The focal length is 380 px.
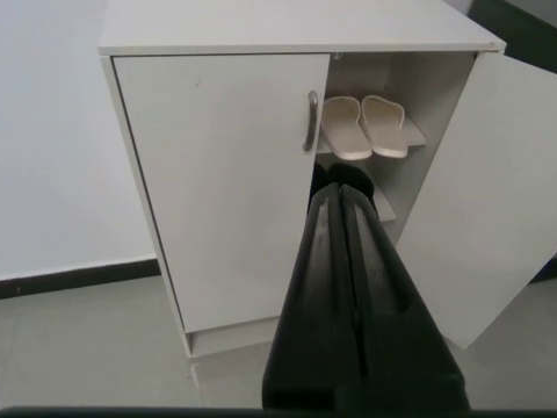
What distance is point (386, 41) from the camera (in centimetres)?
45.0

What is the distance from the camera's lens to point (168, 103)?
437mm

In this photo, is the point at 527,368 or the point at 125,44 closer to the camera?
the point at 125,44

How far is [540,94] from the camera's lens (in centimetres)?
46.9

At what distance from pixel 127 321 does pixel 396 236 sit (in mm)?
692

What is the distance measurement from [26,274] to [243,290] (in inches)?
23.61

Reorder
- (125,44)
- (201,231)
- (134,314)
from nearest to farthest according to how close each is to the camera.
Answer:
1. (125,44)
2. (201,231)
3. (134,314)

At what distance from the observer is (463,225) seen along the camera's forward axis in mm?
652

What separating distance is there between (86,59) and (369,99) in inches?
19.08

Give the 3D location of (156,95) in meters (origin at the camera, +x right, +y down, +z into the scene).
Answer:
(-0.133, -0.124, 0.427)

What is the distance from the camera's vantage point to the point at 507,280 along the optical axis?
64.4cm

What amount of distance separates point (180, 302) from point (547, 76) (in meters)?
0.676

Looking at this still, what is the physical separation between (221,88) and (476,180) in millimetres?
425

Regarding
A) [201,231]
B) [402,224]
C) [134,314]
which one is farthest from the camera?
[134,314]

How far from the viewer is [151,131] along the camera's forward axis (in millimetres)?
456

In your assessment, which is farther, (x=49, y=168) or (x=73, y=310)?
(x=73, y=310)

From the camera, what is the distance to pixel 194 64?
413 mm

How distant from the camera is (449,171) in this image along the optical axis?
0.618 m

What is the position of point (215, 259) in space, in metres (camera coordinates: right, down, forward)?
(-0.106, 0.085, 0.656)

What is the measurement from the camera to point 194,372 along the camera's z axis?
2.965 feet

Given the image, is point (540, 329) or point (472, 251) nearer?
point (472, 251)

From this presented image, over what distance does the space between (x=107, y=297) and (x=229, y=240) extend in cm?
55.5

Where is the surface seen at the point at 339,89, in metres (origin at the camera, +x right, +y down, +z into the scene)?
(0.128, -0.248, 0.786)
